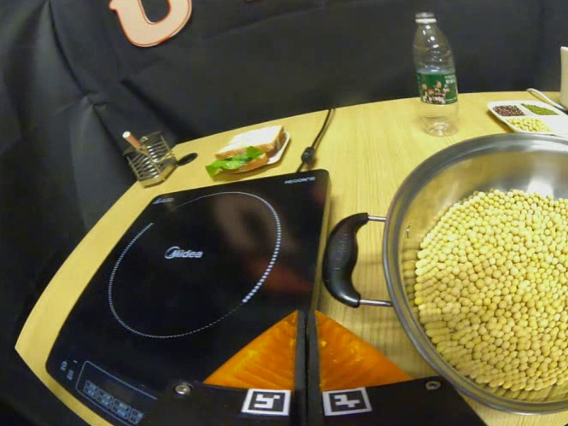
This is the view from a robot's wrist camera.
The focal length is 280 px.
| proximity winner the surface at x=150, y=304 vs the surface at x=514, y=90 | surface at x=150, y=304 |
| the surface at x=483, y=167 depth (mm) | 214 |
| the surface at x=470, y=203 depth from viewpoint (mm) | 223 |
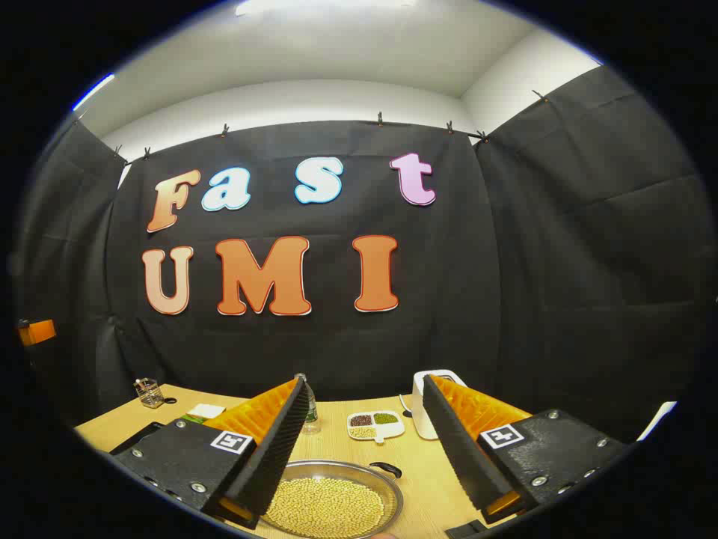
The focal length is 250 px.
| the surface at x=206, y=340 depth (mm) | 747 |
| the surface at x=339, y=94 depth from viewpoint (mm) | 926 |
